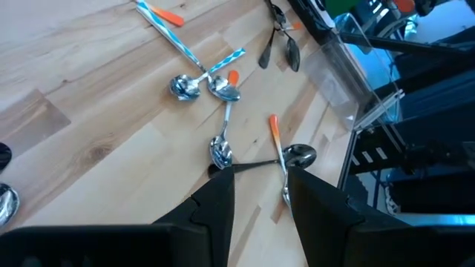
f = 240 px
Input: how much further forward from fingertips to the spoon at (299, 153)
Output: Approx. 260 mm.
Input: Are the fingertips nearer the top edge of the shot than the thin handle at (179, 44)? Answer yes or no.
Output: No.
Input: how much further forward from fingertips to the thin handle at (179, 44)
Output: Approx. 252 mm.
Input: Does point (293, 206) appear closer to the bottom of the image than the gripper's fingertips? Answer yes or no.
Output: Yes.
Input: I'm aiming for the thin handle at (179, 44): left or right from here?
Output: Left.
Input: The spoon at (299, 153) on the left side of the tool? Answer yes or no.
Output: No.
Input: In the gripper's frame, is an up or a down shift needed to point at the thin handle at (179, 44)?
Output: Up.
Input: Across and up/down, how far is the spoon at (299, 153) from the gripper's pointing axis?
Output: 85 mm to the right, then 104 mm down.
